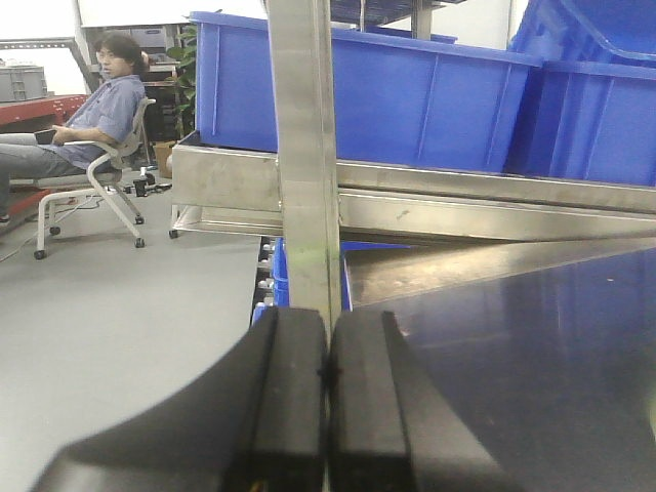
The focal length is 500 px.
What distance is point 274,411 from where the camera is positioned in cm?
7.9

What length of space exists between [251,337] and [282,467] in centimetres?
3.1

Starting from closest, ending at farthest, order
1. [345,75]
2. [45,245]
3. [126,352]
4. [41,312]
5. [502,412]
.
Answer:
[502,412] → [345,75] → [126,352] → [41,312] → [45,245]

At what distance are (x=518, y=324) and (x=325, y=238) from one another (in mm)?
232

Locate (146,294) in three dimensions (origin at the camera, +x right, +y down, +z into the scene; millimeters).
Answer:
(-757, 317, 2272)

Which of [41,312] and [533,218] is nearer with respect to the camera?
[533,218]

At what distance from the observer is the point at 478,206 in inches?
23.45

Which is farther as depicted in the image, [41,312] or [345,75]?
[41,312]

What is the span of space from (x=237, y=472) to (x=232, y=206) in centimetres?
54.5

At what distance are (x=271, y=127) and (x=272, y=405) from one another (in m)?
0.641

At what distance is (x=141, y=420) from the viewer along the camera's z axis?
0.070 metres

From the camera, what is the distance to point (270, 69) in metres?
0.676

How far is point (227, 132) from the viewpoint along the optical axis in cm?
70.0

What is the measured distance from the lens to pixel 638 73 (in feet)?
2.058

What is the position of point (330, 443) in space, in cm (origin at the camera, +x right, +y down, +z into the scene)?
(0.2, 3.3, 7.8)

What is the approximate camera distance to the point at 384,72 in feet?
2.228

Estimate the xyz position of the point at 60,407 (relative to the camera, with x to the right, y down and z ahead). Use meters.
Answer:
(-0.777, 0.561, 1.565)

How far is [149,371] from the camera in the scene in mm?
1716

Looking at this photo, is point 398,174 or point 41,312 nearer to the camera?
point 398,174

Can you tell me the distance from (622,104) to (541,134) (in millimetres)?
104

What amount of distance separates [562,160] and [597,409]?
1.408 ft

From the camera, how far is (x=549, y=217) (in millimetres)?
611

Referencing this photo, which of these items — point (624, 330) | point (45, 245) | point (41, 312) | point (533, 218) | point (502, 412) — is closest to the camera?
point (502, 412)
